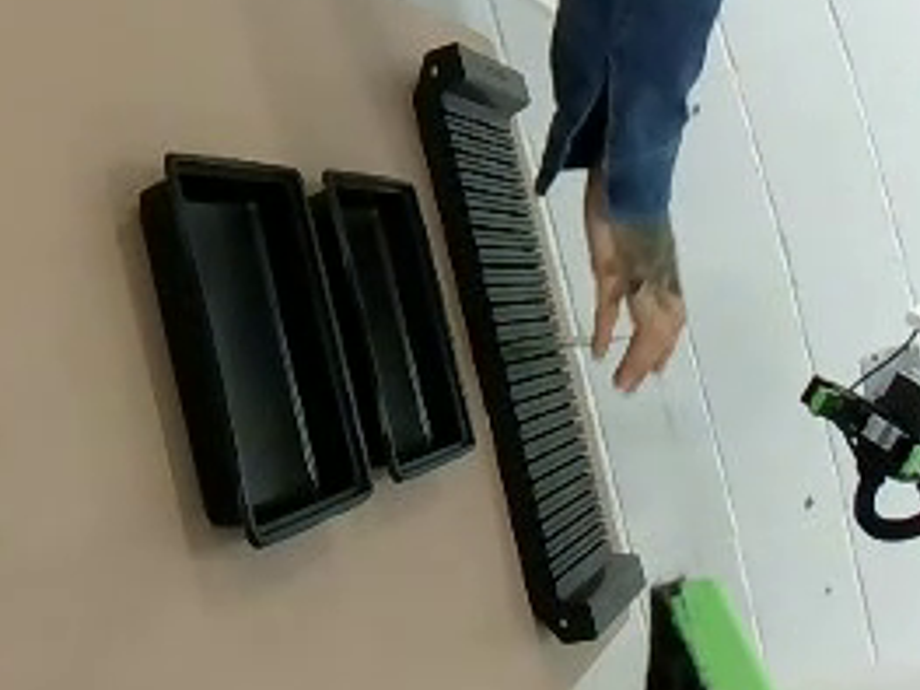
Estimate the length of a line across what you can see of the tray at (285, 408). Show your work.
True size ~ 18.9 cm
Edge pixels: (213, 157), (296, 530)
Size in pixels = sqrt((296 - 213)**2 + (530 - 157)**2) = 382 px
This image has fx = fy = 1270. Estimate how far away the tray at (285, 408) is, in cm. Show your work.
Distance = focal length * true size / size in pixels = 1270 * 18.9 / 382 = 62.8 cm
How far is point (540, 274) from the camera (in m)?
1.092
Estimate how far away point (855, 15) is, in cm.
194.6
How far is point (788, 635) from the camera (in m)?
1.960
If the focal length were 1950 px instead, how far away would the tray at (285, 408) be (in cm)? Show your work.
Distance = focal length * true size / size in pixels = 1950 * 18.9 / 382 = 96.5 cm
